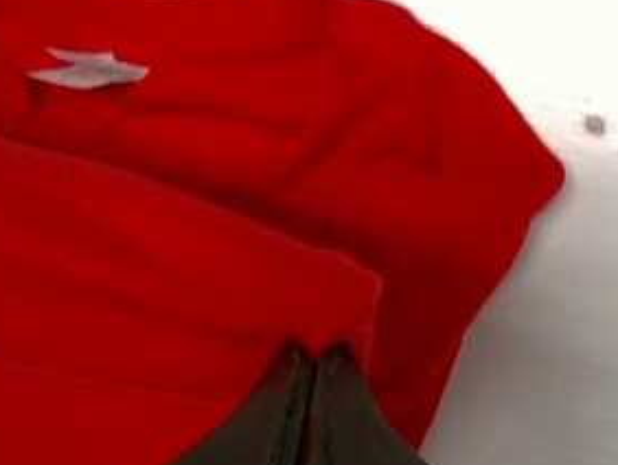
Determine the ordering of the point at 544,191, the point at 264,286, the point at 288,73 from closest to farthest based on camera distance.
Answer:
the point at 264,286
the point at 544,191
the point at 288,73

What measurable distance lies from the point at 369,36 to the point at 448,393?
0.374 feet

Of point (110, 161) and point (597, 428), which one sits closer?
point (597, 428)

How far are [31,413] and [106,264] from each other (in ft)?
0.57

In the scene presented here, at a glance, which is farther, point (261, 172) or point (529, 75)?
point (261, 172)

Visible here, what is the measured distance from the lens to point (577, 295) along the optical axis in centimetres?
25.5

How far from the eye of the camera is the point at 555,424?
261 millimetres

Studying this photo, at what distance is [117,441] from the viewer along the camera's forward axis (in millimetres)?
303

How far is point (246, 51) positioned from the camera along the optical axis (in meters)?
0.28

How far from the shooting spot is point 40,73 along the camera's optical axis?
0.30 m

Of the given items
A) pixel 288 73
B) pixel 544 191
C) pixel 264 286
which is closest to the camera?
pixel 264 286

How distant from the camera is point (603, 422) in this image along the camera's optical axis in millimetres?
256

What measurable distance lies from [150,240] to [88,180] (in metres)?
0.02

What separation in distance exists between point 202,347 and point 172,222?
24 millimetres

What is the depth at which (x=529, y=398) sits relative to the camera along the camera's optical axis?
26.2 cm

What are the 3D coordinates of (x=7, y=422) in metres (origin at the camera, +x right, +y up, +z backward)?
(-0.110, -0.070, -0.317)

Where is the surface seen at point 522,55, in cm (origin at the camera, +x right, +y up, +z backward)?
(6.3, 5.2, -25.3)

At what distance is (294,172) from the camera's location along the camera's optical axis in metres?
0.28

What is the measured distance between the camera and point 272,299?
0.491 feet

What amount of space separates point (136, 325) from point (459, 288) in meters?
0.12

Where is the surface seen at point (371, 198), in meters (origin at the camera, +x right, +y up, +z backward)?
(0.020, 0.010, -0.268)

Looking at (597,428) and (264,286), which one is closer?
(264,286)
